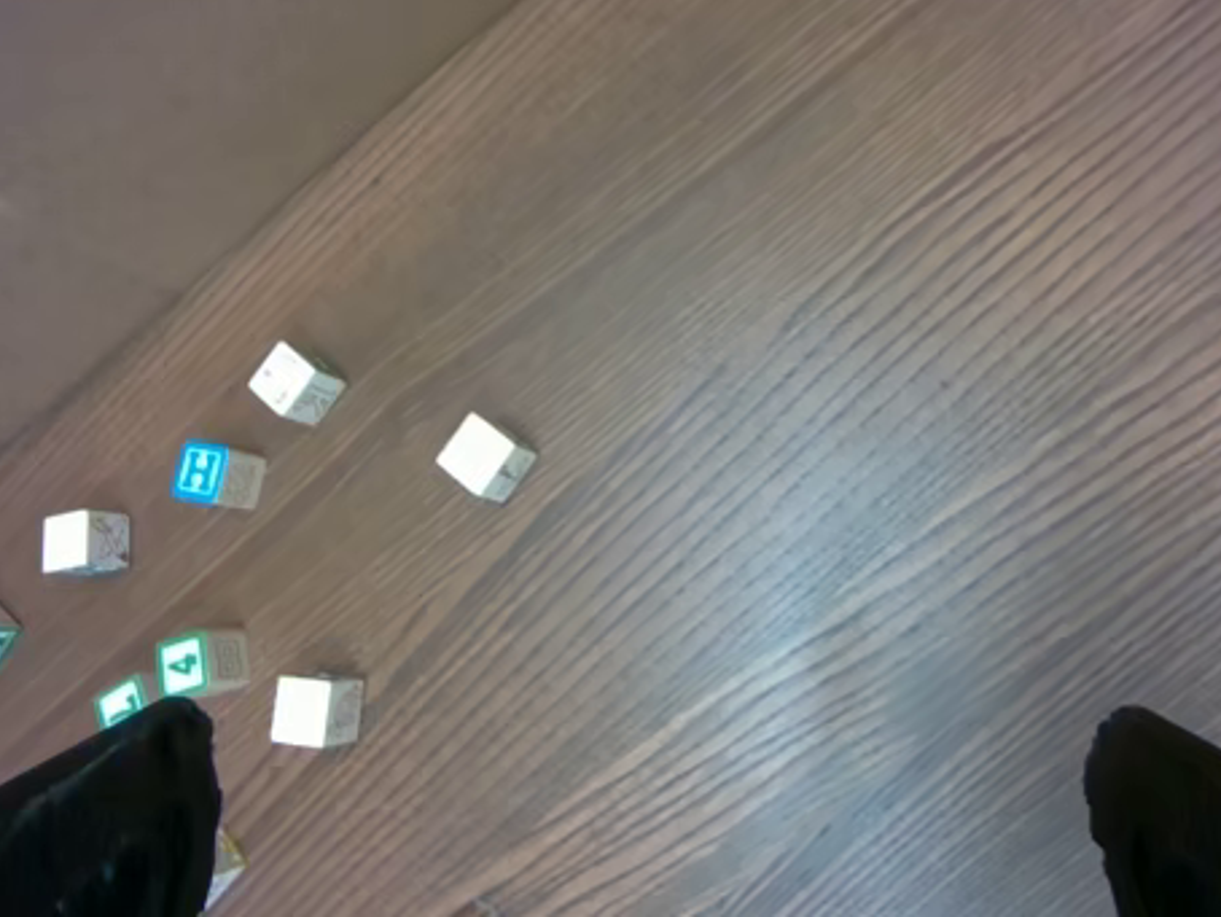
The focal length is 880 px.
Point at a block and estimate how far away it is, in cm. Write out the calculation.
Pixel: (485, 458)
Edges: (453, 439), (518, 482)
Apparent size = sqrt((518 - 453)**2 + (482 - 439)**2) = 78 px
True size ~ 3.8 cm
Depth = focal length * true size / apparent size = 880 * 3.8 / 78 = 42.9 cm
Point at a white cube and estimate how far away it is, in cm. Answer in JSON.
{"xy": [84, 536], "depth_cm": 47.5}
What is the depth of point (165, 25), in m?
0.405
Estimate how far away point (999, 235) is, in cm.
40.4
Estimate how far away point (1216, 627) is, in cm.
34.9
